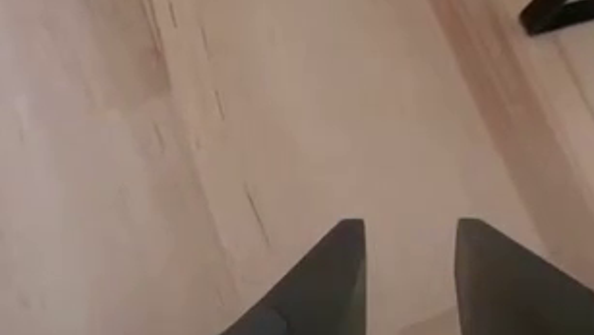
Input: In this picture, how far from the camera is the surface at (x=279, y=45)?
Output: The camera sees the surface at (x=279, y=45) at a depth of 0.24 meters.
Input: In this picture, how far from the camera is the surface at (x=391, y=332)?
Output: The camera sees the surface at (x=391, y=332) at a depth of 0.21 meters.
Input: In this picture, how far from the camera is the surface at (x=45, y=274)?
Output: The camera sees the surface at (x=45, y=274) at a depth of 0.20 meters.
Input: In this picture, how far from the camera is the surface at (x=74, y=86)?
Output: The camera sees the surface at (x=74, y=86) at a depth of 0.22 meters.
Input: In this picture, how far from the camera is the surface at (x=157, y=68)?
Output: The camera sees the surface at (x=157, y=68) at a depth of 0.23 meters.
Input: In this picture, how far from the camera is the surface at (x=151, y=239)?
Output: The camera sees the surface at (x=151, y=239) at a depth of 0.21 meters.
